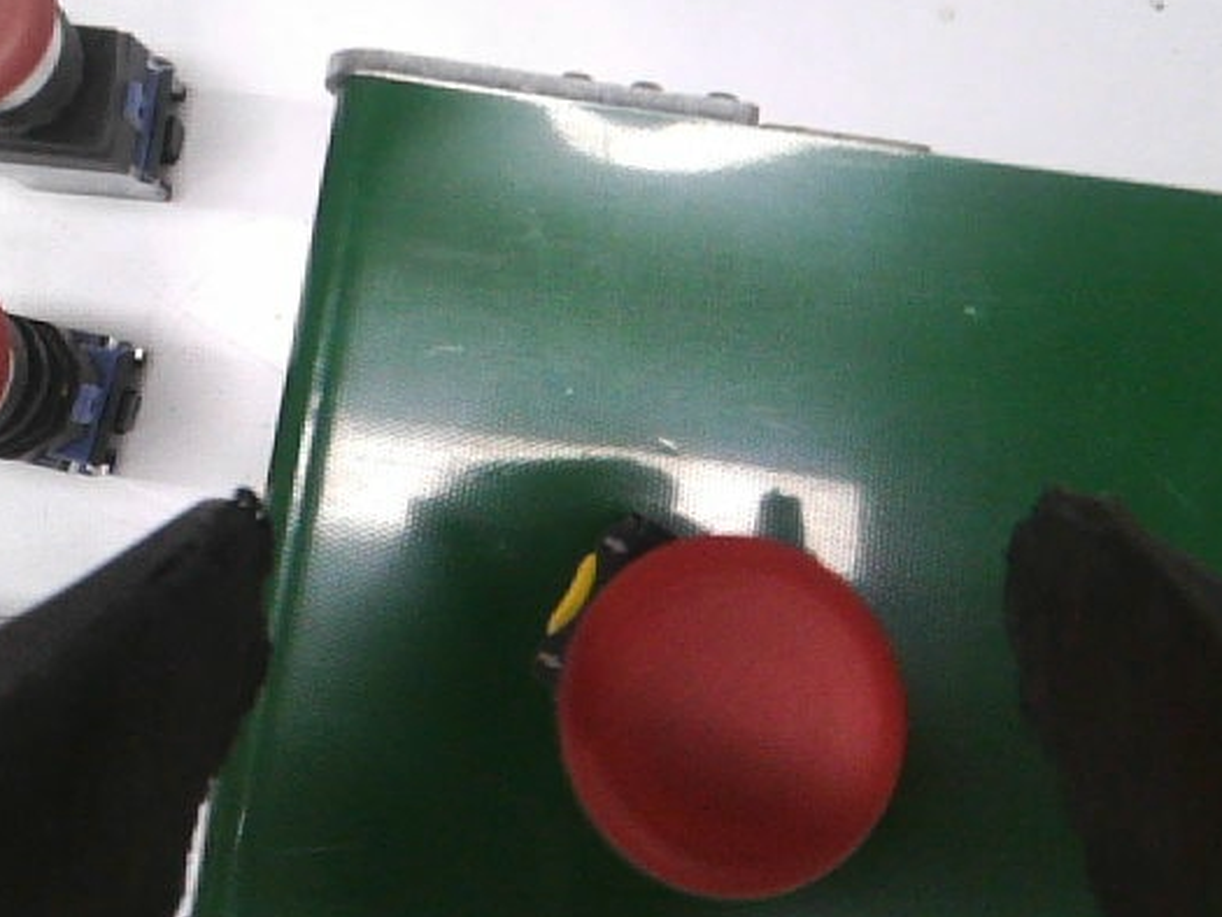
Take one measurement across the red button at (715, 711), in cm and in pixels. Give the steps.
True span ~ 4.1 cm
Edges: (553, 694), (907, 732)
Apparent span = sqrt((907 - 553)**2 + (732 - 694)**2) = 356 px
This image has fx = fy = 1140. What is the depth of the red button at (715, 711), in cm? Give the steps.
Depth = focal length * true span / apparent span = 1140 * 4.1 / 356 = 13.1 cm
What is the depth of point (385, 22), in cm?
28.5
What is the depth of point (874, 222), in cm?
20.9
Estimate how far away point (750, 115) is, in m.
0.210
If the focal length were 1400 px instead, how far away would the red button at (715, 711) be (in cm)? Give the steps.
Depth = focal length * true span / apparent span = 1400 * 4.1 / 356 = 16.1 cm
